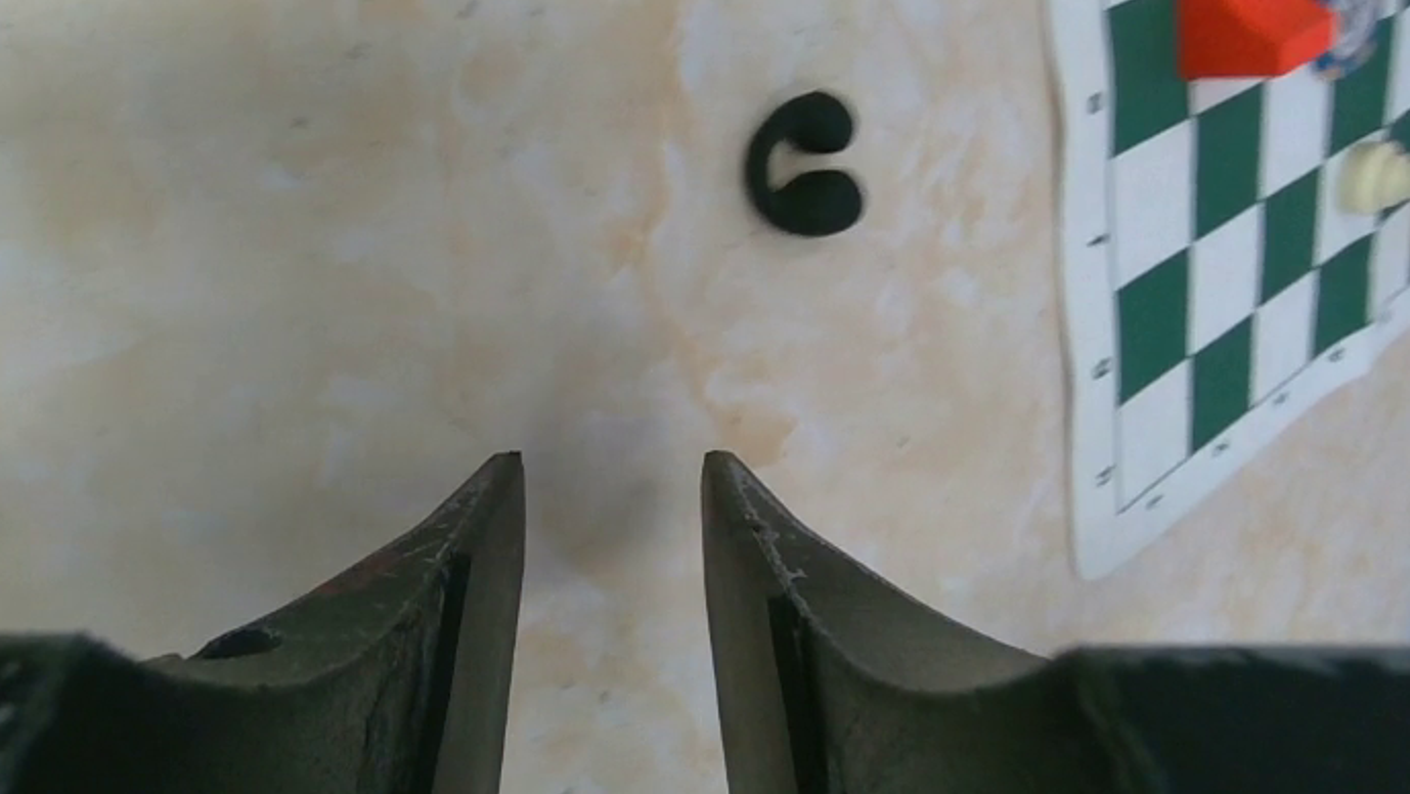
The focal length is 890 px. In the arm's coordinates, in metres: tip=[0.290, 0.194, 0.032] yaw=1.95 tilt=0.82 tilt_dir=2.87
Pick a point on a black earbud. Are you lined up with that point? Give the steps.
Black earbud: pixel (813, 205)
Going straight down, the gripper lands at: (564, 446)
Gap right in the picture ≈ 0.048 m
Gap up in the picture ≈ 0.042 m
Picture right, in the arm's axes = (cos(yaw), sin(yaw)) = (cos(1.95), sin(1.95)) = (-0.370, 0.929)
Picture up, in the arm's axes = (-sin(yaw), cos(yaw)) = (-0.929, -0.370)
Move = gap right × picture right + gap up × picture up = 0.048 × (-0.370, 0.929) + 0.042 × (-0.929, -0.370) = (-0.057, 0.029) m
Goal = tip + move = (0.290, 0.194) + (-0.057, 0.029) = (0.233, 0.223) m
Length of the move = √((-0.057)² + 0.029²) = 0.064 m
Lined up (within 0.02 m)? 0.064 ≥ 0.02, so no
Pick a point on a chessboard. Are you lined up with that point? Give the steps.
Chessboard: pixel (1241, 291)
Going straight down, the gripper lands at: (564, 446)
Gap right in the picture ≈ 0.234 m
Gap up in the picture ≈ 0.009 m
Picture right, in the arm's axes = (cos(yaw), sin(yaw)) = (cos(1.95), sin(1.95)) = (-0.370, 0.929)
Picture up, in the arm's axes = (-sin(yaw), cos(yaw)) = (-0.929, -0.370)
Move = gap right × picture right + gap up × picture up = 0.234 × (-0.370, 0.929) + 0.009 × (-0.929, -0.370) = (-0.095, 0.214) m
Goal = tip + move = (0.290, 0.194) + (-0.095, 0.214) = (0.195, 0.408) m
Length of the move = √((-0.095)² + 0.214²) = 0.234 m
Lined up (within 0.02 m)? 0.234 ≥ 0.02, so no
